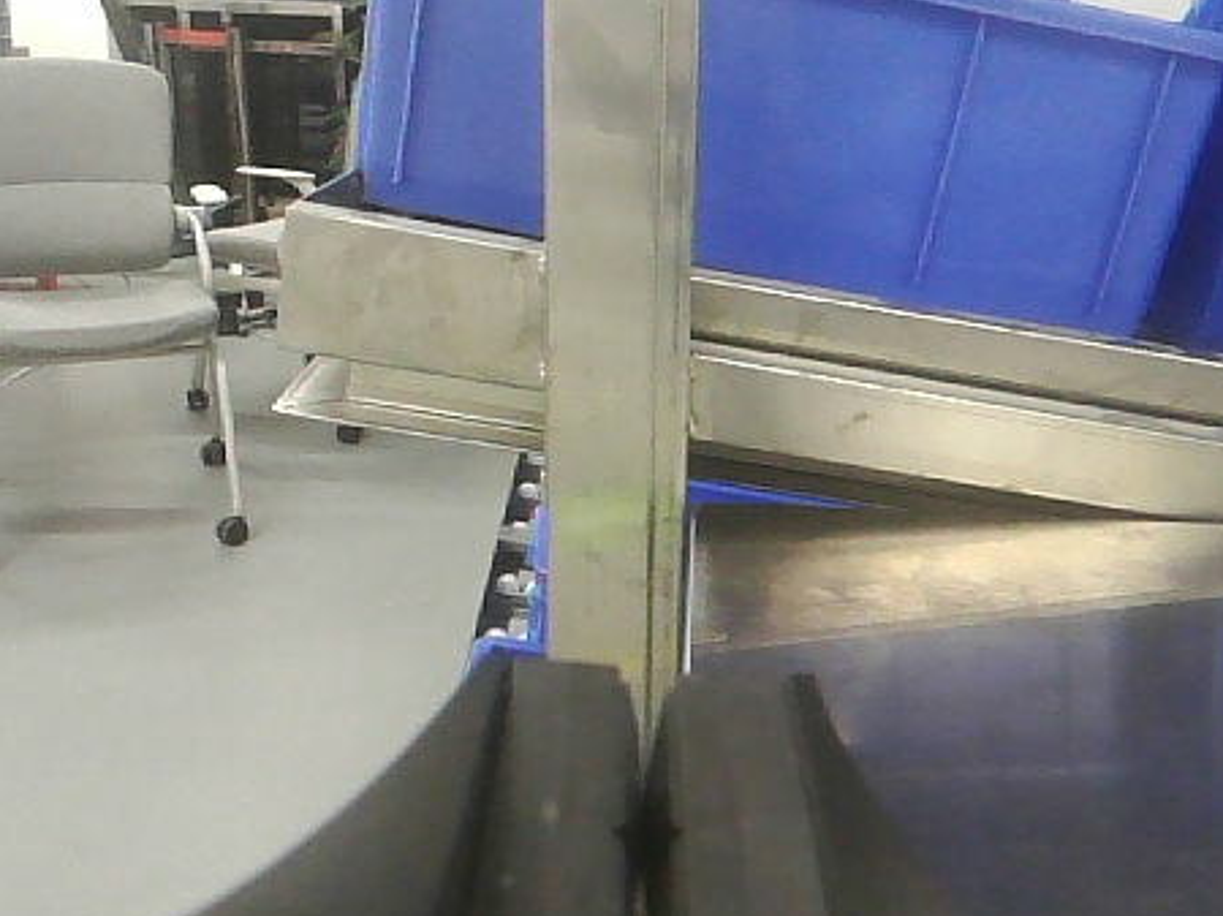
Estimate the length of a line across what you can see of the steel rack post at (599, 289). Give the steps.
Real span ≈ 6.0 cm
Endpoints: (547, 289), (688, 289)
Span in pixels = 688 − 547 = 141 px
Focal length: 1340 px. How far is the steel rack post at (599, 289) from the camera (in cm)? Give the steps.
Depth = focal length × real span / span in pixels = 1340 × 6.0 / 141 = 57.0 cm
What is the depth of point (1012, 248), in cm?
73.6
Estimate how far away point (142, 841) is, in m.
1.668
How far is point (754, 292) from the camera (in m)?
0.631
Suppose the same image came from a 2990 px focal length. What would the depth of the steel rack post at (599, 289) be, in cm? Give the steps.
Depth = focal length × real span / span in pixels = 2990 × 6.0 / 141 = 127.2 cm
